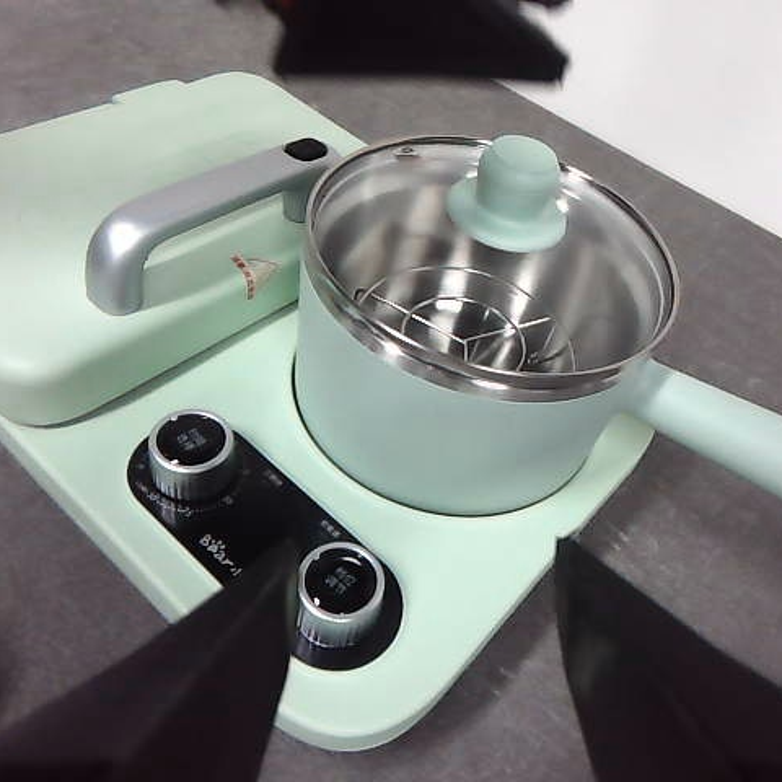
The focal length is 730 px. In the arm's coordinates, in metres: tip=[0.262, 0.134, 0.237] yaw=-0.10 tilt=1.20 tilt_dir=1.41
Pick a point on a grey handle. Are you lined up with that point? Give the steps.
Grey handle: pixel (153, 219)
Going straight down, the gripper lands: below the picture
Offset right in the picture ≈ -0.103 m
Offset up in the picture ≈ 0.200 m
Picture right, in the arm's axes = (cos(yaw), sin(yaw)) = (cos(-0.10), sin(-0.10)) = (0.995, -0.100)
Picture up, in the arm's axes = (-sin(yaw), cos(yaw)) = (0.100, 0.995)
Move = offset right · picture right + offset up · picture up = -0.103 · (0.995, -0.100) + 0.200 · (0.100, 0.995) = (-0.082, 0.209) m
New position = tip + move = (0.262, 0.134) + (-0.082, 0.209) = (0.180, 0.343) m
Distance to move = √((-0.082)² + 0.209²) = 0.225 m
Lined up (within 0.02 m)? 0.225 ≥ 0.02, so no
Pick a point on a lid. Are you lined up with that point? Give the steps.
Lid: pixel (494, 272)
Going straight down, the gripper lands: below the picture
Offset right in the picture ≈ 0.050 m
Offset up in the picture ≈ 0.241 m
Picture right, in the arm's axes = (cos(yaw), sin(yaw)) = (cos(-0.10), sin(-0.10)) = (0.995, -0.100)
Picture up, in the arm's axes = (-sin(yaw), cos(yaw)) = (0.100, 0.995)
Move = offset right · picture right + offset up · picture up = 0.050 · (0.995, -0.100) + 0.241 · (0.100, 0.995) = (0.074, 0.235) m
New position = tip + move = (0.262, 0.134) + (0.074, 0.235) = (0.336, 0.369) m
Distance to move = √(0.074² + 0.235²) = 0.246 m
Lined up (within 0.02 m)? 0.246 ≥ 0.02, so no
